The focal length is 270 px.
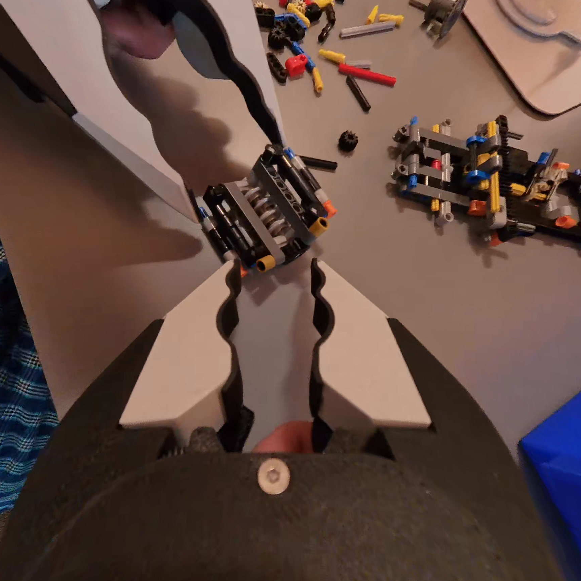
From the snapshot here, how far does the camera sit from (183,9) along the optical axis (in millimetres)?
115

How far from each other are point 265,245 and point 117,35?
12.8 cm

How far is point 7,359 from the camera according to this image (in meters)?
0.181

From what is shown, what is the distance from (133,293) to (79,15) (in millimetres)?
112

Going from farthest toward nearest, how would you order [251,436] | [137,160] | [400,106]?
[400,106], [251,436], [137,160]

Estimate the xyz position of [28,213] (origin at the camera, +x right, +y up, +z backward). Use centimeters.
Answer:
(-14.2, 4.2, -13.9)

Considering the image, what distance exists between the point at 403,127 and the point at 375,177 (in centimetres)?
3.9

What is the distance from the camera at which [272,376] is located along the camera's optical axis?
15.4 cm

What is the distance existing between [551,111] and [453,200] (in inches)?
6.44

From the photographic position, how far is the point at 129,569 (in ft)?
0.126

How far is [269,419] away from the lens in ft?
0.488

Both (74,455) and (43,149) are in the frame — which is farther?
(43,149)

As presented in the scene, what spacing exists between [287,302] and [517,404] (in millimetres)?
168

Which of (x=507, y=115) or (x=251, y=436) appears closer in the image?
(x=251, y=436)

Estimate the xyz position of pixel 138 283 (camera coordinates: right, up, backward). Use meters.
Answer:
(-0.085, 0.004, -0.146)

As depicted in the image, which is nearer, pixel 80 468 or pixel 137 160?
pixel 80 468

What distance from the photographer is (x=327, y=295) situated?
0.346 feet

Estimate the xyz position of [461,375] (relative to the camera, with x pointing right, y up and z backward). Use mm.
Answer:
(110, -55, -183)

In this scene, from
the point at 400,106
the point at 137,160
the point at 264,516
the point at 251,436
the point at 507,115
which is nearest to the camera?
the point at 264,516

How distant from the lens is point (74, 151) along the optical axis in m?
0.152

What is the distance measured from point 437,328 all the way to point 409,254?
0.053m

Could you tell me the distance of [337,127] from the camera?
0.660 ft

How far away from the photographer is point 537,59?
0.269m
